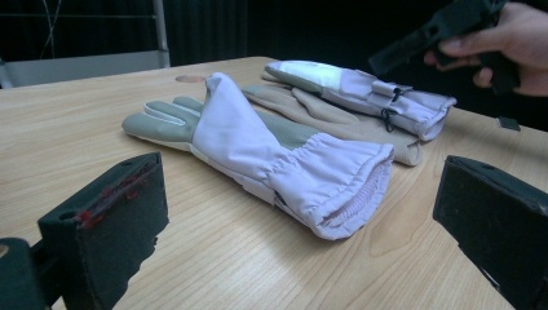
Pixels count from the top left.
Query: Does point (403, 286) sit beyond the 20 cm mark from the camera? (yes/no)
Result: no
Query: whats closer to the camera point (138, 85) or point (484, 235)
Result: point (484, 235)
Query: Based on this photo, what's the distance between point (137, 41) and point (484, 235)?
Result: 126.7 cm
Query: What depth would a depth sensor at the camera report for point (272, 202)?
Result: 19.6 cm
